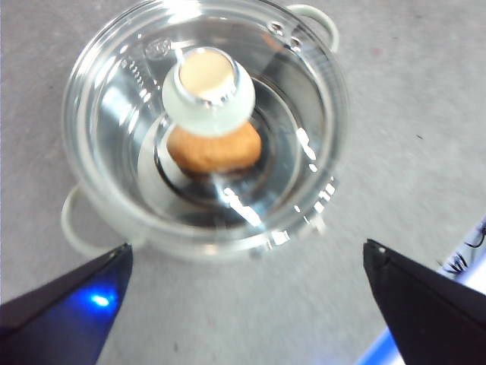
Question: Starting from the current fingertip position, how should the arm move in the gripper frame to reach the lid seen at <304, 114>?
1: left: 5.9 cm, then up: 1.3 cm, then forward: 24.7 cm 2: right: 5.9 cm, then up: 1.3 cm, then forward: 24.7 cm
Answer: 2: right: 5.9 cm, then up: 1.3 cm, then forward: 24.7 cm

